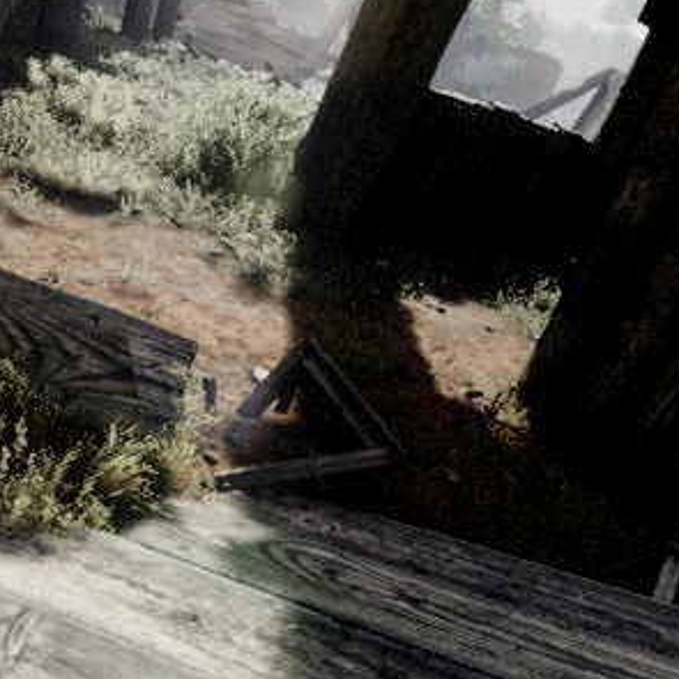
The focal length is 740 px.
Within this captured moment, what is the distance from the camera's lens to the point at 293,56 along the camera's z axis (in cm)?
2343

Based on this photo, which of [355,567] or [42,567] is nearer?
[42,567]

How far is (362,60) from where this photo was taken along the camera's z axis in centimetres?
497

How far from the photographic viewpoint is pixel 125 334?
222 cm

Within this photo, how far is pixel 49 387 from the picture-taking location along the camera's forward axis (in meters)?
2.19

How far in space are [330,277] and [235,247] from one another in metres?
0.65

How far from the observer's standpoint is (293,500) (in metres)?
2.34

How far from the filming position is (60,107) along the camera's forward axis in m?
5.45

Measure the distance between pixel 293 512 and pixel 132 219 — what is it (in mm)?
2543

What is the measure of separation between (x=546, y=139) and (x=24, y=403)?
18.6ft

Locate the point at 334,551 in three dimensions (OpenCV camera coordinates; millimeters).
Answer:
(-26, 537, 1956)

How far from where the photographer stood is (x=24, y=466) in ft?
6.86

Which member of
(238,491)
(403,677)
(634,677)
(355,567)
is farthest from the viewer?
(238,491)

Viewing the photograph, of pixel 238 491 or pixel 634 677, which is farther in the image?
pixel 238 491

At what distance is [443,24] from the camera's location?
4569 mm

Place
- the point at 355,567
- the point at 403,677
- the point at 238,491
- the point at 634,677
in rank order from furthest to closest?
the point at 238,491
the point at 355,567
the point at 634,677
the point at 403,677

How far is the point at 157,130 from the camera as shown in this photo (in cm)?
649

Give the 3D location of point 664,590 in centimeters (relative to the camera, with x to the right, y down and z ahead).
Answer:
(90, 70, 228)

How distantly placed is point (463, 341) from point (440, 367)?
53cm

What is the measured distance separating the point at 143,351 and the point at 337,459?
714mm

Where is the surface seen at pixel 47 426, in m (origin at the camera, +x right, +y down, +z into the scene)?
(-0.90, 0.26, 2.18)

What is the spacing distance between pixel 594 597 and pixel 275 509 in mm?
879

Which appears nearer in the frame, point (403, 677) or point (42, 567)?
point (403, 677)
